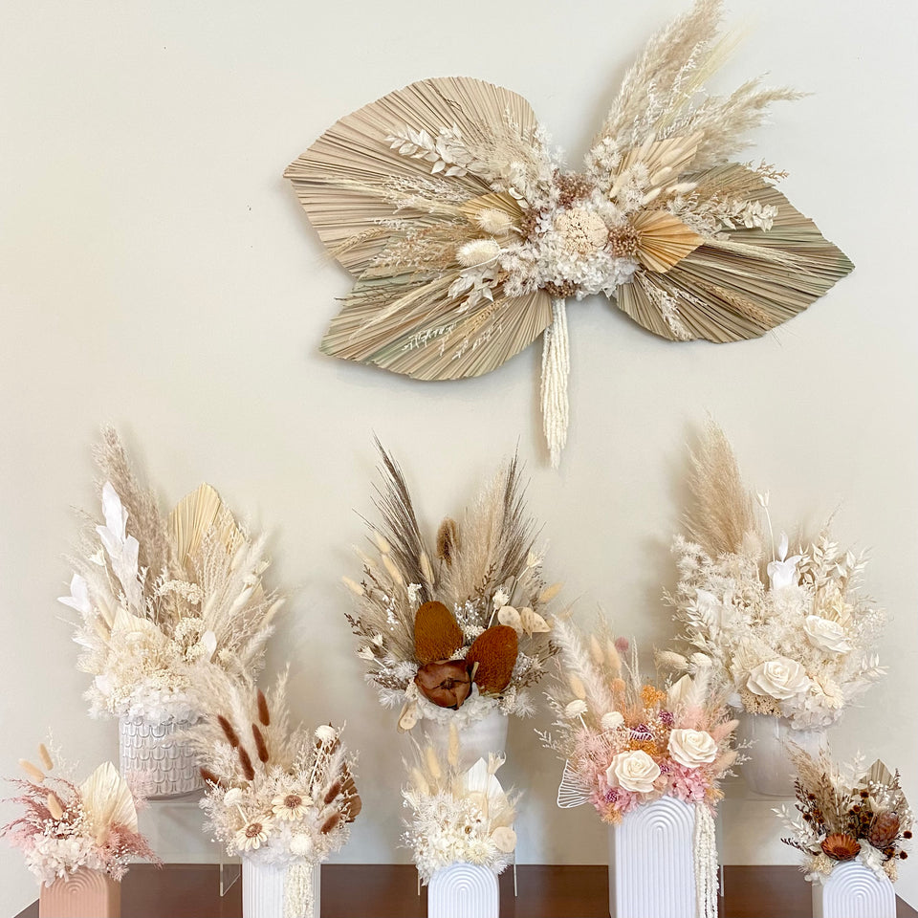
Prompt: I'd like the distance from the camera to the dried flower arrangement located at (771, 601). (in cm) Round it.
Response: I'd say 207 cm.

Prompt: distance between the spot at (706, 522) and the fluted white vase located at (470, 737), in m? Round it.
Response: I'd say 0.54 m.

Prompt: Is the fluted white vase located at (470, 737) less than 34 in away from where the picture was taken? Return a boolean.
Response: False

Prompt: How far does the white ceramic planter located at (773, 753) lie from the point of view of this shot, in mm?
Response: The depth is 2050 mm.

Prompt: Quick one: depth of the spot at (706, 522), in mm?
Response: Close to 2194 mm.

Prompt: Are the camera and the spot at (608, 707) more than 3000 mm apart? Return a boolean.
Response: False

